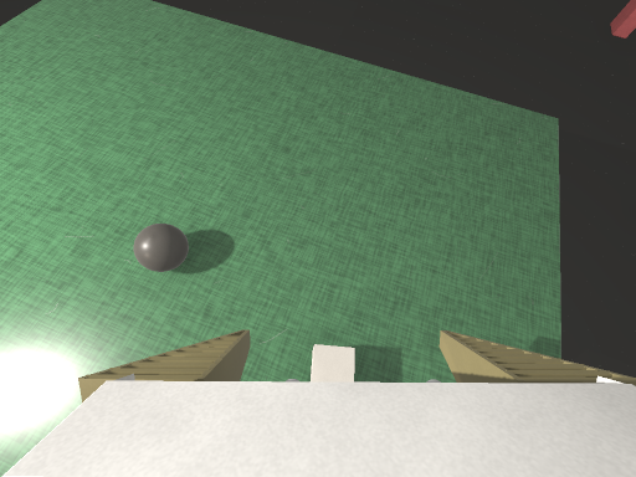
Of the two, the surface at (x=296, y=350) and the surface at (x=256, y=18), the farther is the surface at (x=256, y=18).
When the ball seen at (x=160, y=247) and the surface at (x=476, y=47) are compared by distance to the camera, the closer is the ball seen at (x=160, y=247).
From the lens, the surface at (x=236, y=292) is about 26.4 cm away.
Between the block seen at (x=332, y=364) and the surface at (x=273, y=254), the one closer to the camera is the block seen at (x=332, y=364).
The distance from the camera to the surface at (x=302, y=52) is 42.6 cm.
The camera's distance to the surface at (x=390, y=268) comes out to 28.4 cm.
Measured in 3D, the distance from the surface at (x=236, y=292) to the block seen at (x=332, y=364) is 10.8 cm.
